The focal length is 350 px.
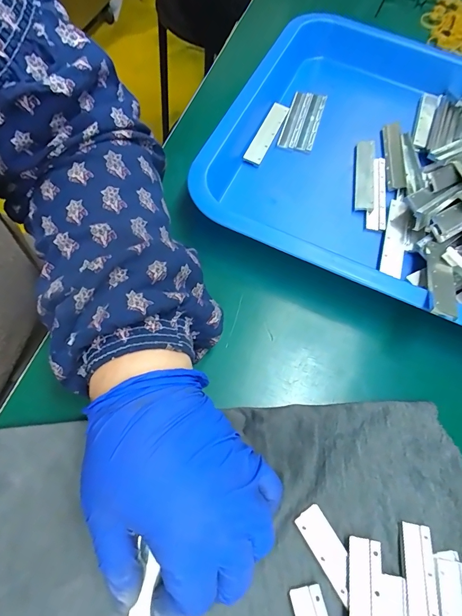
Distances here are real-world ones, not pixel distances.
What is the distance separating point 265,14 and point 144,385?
956 millimetres

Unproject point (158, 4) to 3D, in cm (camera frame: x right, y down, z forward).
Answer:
(-16.5, -69.2, 81.0)

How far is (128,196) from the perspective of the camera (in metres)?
0.221

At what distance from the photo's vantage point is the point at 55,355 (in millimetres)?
188

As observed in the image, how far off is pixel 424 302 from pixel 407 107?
279 mm

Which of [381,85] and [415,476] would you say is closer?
[415,476]

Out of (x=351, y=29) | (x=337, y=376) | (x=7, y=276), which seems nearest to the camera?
(x=7, y=276)

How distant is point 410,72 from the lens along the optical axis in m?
0.377

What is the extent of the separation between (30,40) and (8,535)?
26.6cm

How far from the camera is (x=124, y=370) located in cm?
18.0

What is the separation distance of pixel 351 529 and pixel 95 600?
146 millimetres

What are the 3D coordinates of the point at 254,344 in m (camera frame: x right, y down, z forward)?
(0.017, 0.027, 0.256)

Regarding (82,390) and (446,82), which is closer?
(82,390)

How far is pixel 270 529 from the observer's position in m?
0.186

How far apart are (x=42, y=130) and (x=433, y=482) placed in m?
0.317

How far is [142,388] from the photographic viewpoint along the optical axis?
171 millimetres

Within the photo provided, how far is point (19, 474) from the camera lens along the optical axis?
206 millimetres

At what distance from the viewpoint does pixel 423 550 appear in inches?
8.03

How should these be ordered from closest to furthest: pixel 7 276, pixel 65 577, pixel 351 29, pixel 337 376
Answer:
pixel 65 577 → pixel 7 276 → pixel 337 376 → pixel 351 29

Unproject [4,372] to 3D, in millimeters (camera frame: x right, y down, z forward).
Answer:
(-161, 46, 253)

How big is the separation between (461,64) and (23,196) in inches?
16.95

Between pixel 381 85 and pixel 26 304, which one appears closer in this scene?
pixel 26 304

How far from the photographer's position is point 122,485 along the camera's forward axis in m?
0.156
